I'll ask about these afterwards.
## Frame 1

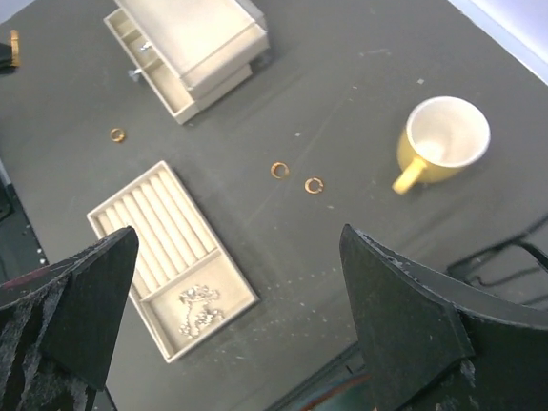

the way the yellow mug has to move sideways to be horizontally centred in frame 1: left.
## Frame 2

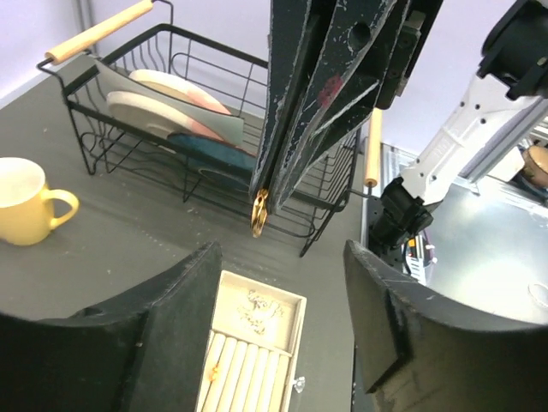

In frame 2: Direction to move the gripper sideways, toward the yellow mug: left.
